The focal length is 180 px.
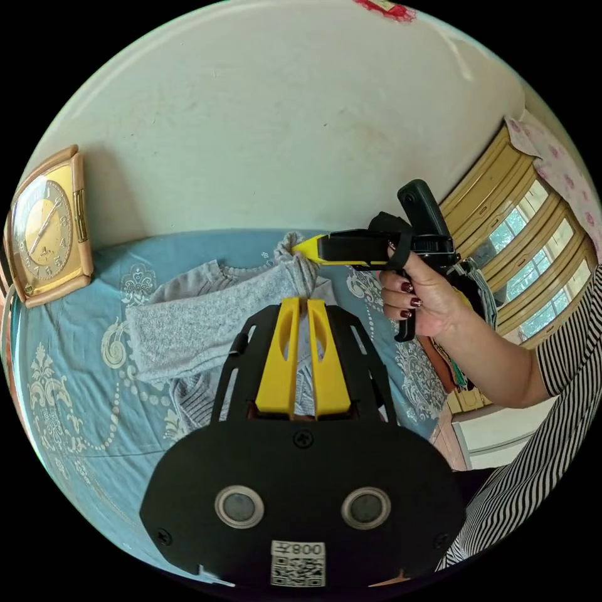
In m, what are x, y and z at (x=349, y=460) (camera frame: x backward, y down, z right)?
(-0.041, 0.048, 0.015)

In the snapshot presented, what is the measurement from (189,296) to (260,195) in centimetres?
50.9

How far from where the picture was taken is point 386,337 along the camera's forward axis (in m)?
0.755

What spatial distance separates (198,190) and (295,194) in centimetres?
43.4

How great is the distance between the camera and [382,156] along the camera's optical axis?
2.232 ft

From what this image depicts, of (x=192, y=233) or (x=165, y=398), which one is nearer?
(x=165, y=398)

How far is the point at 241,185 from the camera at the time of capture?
1.869 feet

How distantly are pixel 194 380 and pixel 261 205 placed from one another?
720 millimetres

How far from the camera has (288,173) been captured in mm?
613

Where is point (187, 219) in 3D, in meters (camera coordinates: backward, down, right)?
(-0.564, -0.344, -0.458)

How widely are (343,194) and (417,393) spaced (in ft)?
3.585

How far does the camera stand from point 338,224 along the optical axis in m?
1.068

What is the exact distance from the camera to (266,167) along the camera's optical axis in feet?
1.793

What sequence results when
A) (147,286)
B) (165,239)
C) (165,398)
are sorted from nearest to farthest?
(165,398) < (147,286) < (165,239)

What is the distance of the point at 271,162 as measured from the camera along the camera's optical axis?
1.759ft

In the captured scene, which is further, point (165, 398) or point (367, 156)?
point (367, 156)

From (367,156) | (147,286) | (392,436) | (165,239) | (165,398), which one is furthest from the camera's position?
(367,156)

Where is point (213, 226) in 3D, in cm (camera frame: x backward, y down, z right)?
(-66.3, -34.4, -38.7)

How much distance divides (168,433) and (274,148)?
94.0cm

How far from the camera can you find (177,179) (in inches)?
16.13

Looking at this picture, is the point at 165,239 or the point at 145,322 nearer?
the point at 145,322

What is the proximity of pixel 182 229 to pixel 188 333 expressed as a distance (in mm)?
475

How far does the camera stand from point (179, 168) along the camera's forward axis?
0.384 metres
